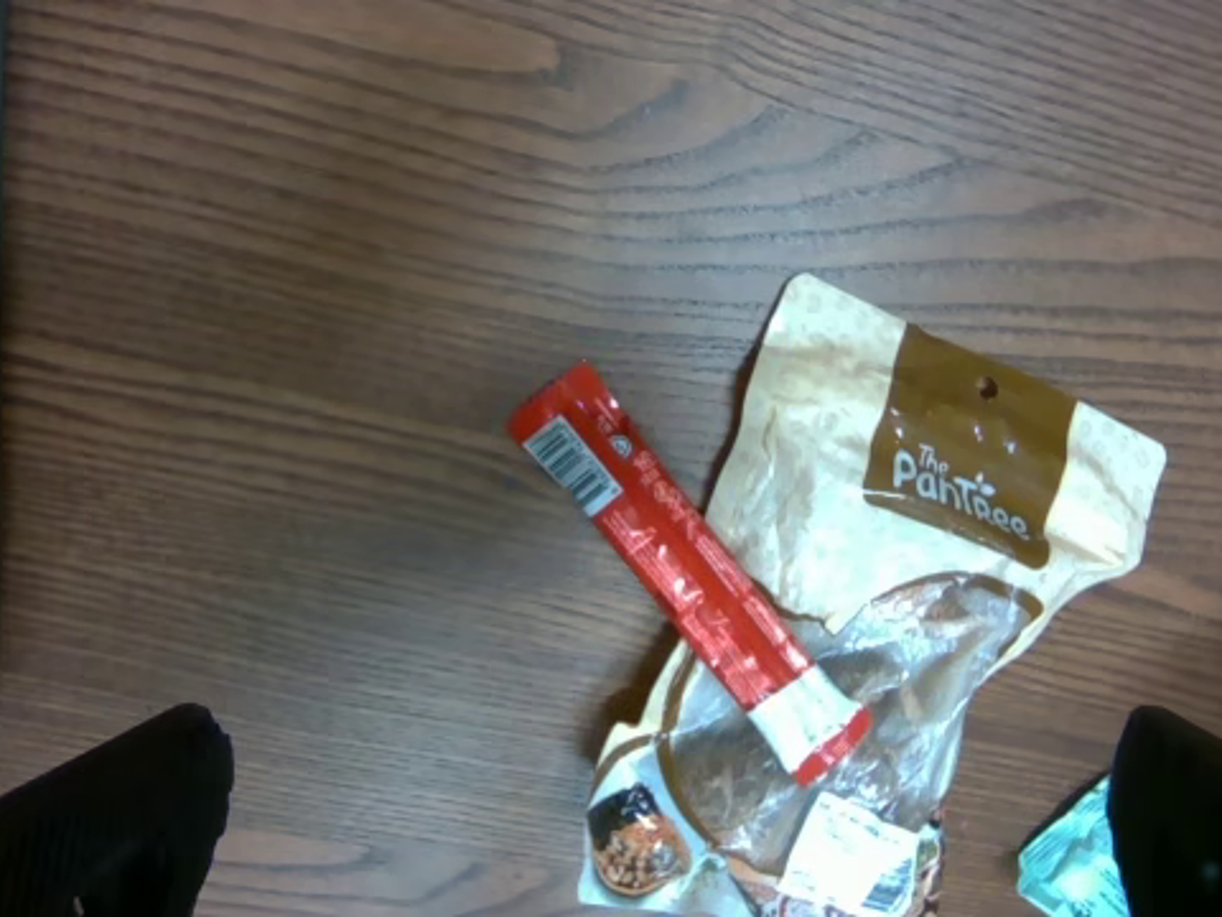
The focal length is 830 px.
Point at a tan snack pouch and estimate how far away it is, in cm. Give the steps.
Pixel: (922, 469)
Edge pixels: (886, 592), (990, 363)
Apparent size = √((990 − 886)² + (592 − 363)²) = 252 px
Actual size ≈ 8.6 cm
Distance = focal length × actual size ÷ apparent size = 830 × 8.6 ÷ 252 = 28.3 cm
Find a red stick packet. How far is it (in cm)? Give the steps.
Pixel: (571, 429)
Edge pixels: (542, 390), (838, 760)
Apparent size = √((838 − 542)² + (760 − 390)²) = 474 px
Actual size ≈ 15.9 cm
Distance = focal length × actual size ÷ apparent size = 830 × 15.9 ÷ 474 = 27.8 cm
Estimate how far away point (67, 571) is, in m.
0.270
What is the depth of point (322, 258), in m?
0.255
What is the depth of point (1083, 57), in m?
0.266
